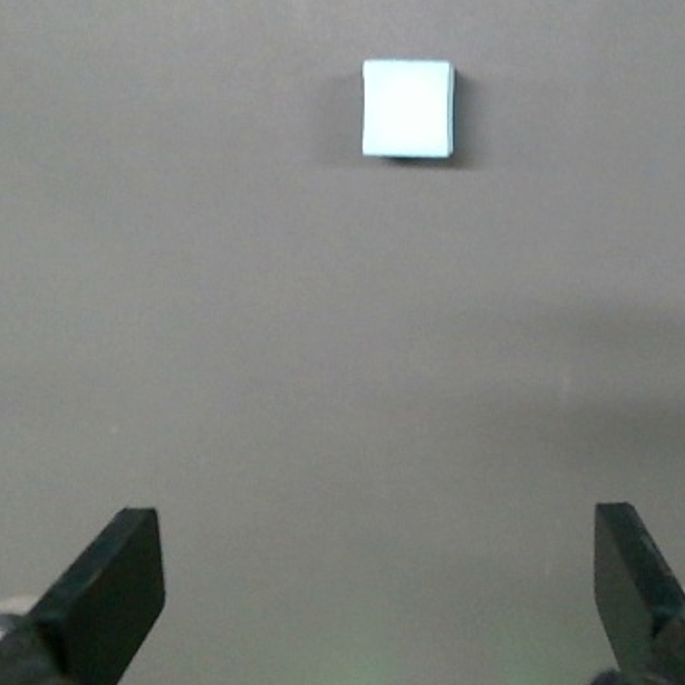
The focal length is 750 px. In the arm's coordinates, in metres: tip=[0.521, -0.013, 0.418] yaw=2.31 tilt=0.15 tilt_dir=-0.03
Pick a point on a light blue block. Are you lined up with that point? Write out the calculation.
Light blue block: at (407, 93)
Spot straight below the gripper: (472, 247)
Error right in the picture: about -0.040 m
Error up in the picture: about 0.115 m
Picture right, in the arm's axes = (cos(yaw), sin(yaw)) = (cos(2.31), sin(2.31)) = (-0.674, 0.739)
Picture up, in the arm's axes = (-sin(yaw), cos(yaw)) = (-0.739, -0.674)
Move = error right * picture right + error up * picture up = -0.040 * (-0.674, 0.739) + 0.115 * (-0.739, -0.674) = (-0.058, -0.107) m
Target = tip + move = (0.521, -0.013) + (-0.058, -0.107) = (0.463, -0.120) m
Distance to move = sqrt((-0.058)^2 + (-0.107)^2) = 0.122 m
Lined up (within 0.02 m)? 0.122 >= 0.02, so no
